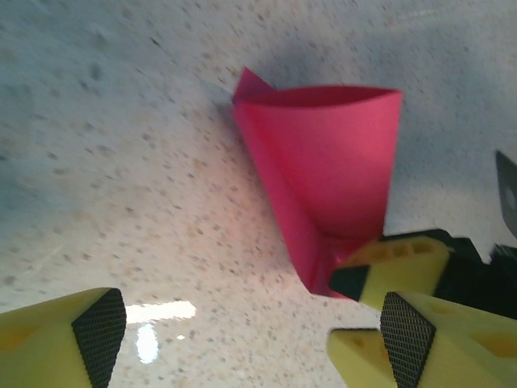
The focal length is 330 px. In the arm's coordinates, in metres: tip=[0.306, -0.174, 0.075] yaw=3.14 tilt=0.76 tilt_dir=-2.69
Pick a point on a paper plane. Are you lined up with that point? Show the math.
Paper plane: pixel (329, 166)
Going straight down, the gripper lands at: (155, 243)
Error right in the picture ≈ 0.076 m
Error up in the picture ≈ 0.030 m
Picture right, in the arm's axes = (cos(yaw), sin(yaw)) = (cos(3.14), sin(3.14)) = (-1.000, 0.002)
Picture up, in the arm's axes = (-sin(yaw), cos(yaw)) = (-0.002, -1.000)
Move = error right × picture right + error up × picture up = 0.076 × (-1.000, 0.002) + 0.030 × (-0.002, -1.000) = (-0.076, -0.030) m
New position = tip + move = (0.306, -0.174) + (-0.076, -0.030) = (0.230, -0.204) m
Length of the move = √((-0.076)² + (-0.030)²) = 0.082 m
Lined up (within 0.02 m)? 0.082 ≥ 0.02, so no
